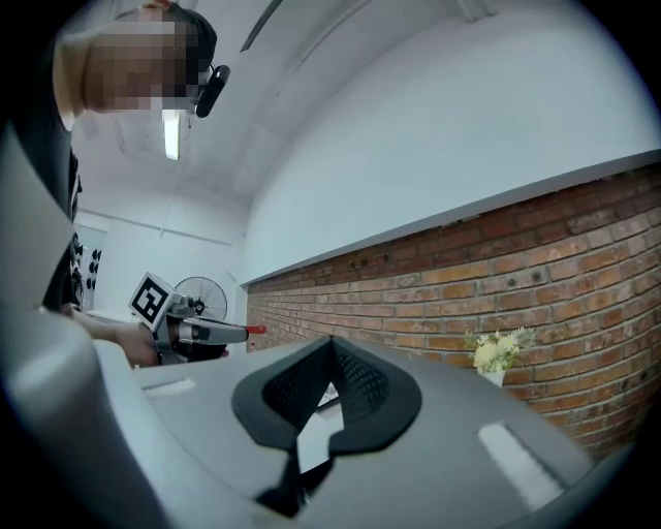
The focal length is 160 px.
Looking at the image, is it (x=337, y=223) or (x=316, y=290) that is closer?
(x=337, y=223)

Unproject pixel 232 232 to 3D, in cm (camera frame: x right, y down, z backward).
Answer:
(-189.7, -49.9, -260.5)

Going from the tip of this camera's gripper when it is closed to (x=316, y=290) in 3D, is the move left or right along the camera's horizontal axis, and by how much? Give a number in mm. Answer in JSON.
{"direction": "left", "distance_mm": 106}

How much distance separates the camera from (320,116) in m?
1.268

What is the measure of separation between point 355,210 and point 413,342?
602mm

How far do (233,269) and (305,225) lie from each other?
7.331 ft

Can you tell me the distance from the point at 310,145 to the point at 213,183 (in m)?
2.430

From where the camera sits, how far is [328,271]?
0.963 metres

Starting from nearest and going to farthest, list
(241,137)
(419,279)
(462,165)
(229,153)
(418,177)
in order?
(462,165), (418,177), (419,279), (241,137), (229,153)

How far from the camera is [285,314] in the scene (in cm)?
130.2

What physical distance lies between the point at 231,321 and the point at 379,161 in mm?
2955

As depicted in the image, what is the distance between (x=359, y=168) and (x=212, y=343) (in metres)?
0.838

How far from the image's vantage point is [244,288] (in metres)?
2.487

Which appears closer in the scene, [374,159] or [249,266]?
[374,159]

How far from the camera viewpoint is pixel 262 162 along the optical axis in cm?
206.0

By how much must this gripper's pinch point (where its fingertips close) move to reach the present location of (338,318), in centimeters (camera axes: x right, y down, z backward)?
(3.5, 28.0, -72.7)

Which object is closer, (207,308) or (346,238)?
(346,238)

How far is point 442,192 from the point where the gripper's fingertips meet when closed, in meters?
0.526

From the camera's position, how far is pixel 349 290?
0.810m

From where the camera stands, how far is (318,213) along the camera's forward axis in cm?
89.9

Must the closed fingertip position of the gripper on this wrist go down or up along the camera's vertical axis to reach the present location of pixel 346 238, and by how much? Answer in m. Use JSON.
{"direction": "up", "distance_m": 0.149}

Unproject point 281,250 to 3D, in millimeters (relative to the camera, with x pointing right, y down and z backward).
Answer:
(-425, -73, -1228)

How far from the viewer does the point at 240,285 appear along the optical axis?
244.7cm

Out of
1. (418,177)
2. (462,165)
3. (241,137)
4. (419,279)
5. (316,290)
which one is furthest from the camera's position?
(241,137)

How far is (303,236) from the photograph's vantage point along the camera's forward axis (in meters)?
0.991

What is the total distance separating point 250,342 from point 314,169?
243.2 cm

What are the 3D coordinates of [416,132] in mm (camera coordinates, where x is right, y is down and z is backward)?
(343, -521, -484)
